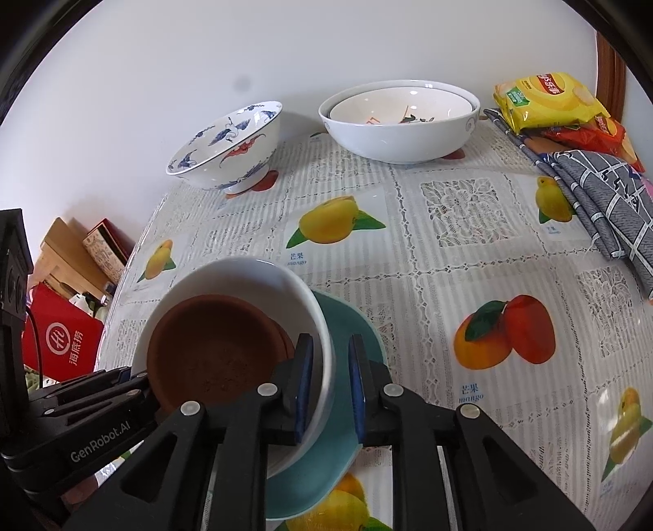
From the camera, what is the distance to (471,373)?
0.444ft

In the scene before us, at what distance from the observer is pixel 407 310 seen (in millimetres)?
171

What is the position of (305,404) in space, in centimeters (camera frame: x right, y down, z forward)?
(-0.9, 4.2, 7.7)

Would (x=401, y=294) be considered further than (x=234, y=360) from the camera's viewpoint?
Yes

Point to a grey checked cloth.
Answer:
(604, 204)

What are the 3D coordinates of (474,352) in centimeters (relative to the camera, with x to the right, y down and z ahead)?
(9.4, 4.9, 14.2)

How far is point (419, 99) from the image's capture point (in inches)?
11.09

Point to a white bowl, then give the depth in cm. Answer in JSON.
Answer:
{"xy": [245, 278], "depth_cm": 13.9}

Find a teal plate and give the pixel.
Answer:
[342, 347]

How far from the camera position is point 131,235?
54.5 centimetres

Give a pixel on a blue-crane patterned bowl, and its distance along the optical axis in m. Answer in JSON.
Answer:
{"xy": [233, 147], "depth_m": 0.228}

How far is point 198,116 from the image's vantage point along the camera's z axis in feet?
1.089

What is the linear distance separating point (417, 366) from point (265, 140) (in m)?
0.279

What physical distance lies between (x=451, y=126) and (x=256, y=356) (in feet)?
0.803

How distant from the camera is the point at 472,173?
0.225 meters

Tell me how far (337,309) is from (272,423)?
8.5 centimetres

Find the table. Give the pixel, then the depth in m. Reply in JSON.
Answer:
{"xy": [449, 253], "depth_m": 0.186}

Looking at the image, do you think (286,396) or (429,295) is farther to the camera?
(429,295)

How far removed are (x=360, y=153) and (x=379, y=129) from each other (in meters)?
0.052

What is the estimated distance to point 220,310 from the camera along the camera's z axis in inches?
4.71

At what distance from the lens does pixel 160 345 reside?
10.2cm
